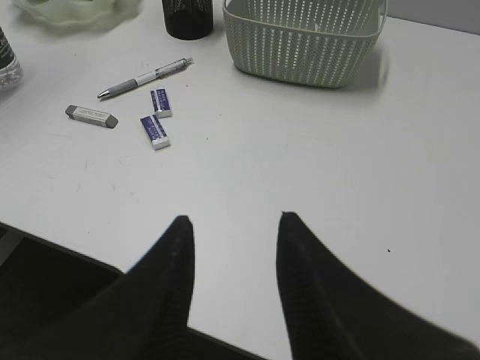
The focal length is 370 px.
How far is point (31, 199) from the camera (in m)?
0.393
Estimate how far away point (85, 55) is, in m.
0.547
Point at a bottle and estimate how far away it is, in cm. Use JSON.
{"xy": [10, 69], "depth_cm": 49.0}
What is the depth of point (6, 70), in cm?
48.5
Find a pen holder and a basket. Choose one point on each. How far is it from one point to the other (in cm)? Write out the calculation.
Pen holder: at (189, 18), depth ≈ 56.1 cm
Basket: at (313, 43), depth ≈ 45.4 cm
Gap in the image plane ≈ 18.3 cm
Depth gap = 56.1 − 45.4 = 10.7 cm
Distance = √(gap in the image plane² + depth gap²) = √(18.3² + 10.7²) = 21.2 cm
